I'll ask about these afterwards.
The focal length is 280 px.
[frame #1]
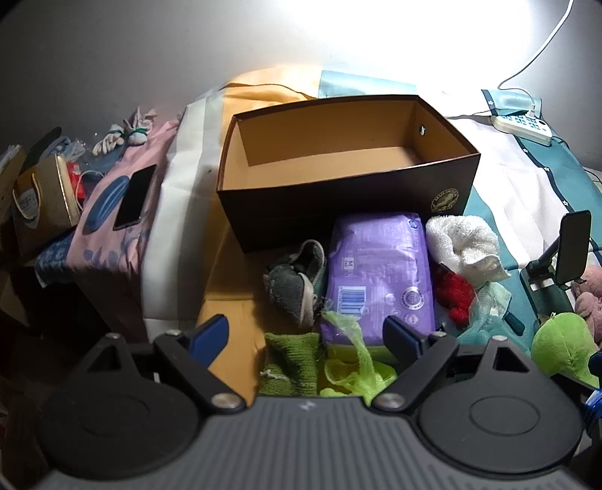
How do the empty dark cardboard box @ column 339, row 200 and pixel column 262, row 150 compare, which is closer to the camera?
Between pixel column 262, row 150 and the empty dark cardboard box @ column 339, row 200, the nearer to the camera turns out to be the empty dark cardboard box @ column 339, row 200.
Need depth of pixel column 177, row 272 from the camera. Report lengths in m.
Pixel column 177, row 272 is at a depth of 0.385 m.
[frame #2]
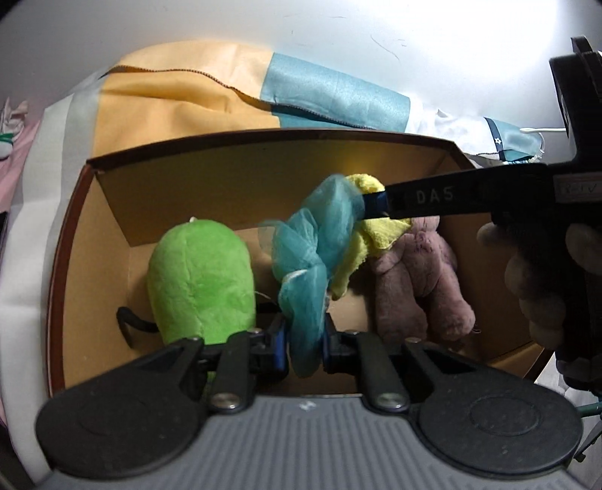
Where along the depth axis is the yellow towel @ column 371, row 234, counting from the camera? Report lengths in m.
From the lens, the yellow towel @ column 371, row 234 is about 0.196 m away.
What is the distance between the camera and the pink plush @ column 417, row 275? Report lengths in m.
From the viewpoint of this photo, the pink plush @ column 417, row 275 is 0.232 m away.
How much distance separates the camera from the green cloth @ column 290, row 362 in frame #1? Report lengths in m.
The depth of the green cloth @ column 290, row 362 in frame #1 is 0.243 m.
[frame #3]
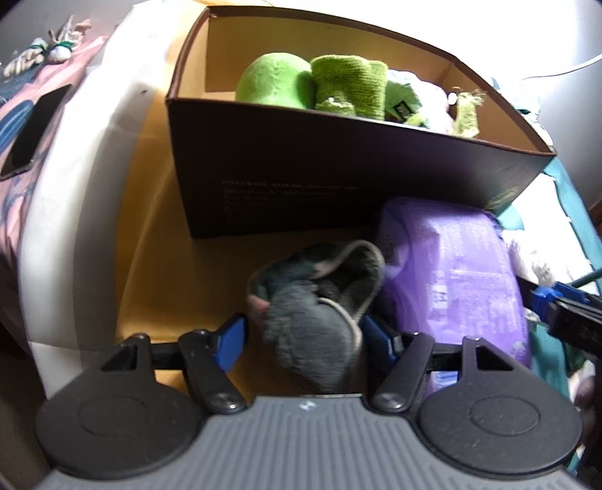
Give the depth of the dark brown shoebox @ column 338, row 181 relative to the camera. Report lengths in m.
The picture puts the dark brown shoebox @ column 338, row 181 at a depth of 0.147 m.
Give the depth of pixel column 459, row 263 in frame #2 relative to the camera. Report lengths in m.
The camera sees pixel column 459, row 263 in frame #2 at a depth of 0.260 m.
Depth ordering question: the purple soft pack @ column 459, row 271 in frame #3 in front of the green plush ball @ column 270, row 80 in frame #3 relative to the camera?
Yes
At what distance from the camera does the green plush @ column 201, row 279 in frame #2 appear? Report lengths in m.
From where the picture was taken, the green plush @ column 201, row 279 in frame #2 is about 0.156 m away.
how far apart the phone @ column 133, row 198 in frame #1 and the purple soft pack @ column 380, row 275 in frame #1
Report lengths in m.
Measured in 3D, the distance from the phone @ column 133, row 198 in frame #1 to the purple soft pack @ column 380, row 275 in frame #1 is 0.513 m.
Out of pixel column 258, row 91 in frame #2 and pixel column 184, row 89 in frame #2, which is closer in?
Looking at pixel column 258, row 91 in frame #2 and pixel column 184, row 89 in frame #2, the camera sits closer to pixel column 184, row 89 in frame #2.
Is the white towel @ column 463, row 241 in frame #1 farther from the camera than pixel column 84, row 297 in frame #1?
No
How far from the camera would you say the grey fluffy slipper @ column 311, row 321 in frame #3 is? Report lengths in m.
The grey fluffy slipper @ column 311, row 321 in frame #3 has a depth from the camera of 0.130 m.
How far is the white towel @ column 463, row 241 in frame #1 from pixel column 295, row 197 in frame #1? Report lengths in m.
The Euclidean distance from the white towel @ column 463, row 241 in frame #1 to pixel column 295, row 197 in frame #1 measures 0.188 m.
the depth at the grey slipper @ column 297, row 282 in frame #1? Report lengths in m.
The estimated depth of the grey slipper @ column 297, row 282 in frame #1 from the camera is 0.289 m.
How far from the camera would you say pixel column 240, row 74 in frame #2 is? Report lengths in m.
Pixel column 240, row 74 in frame #2 is at a depth of 0.317 m.
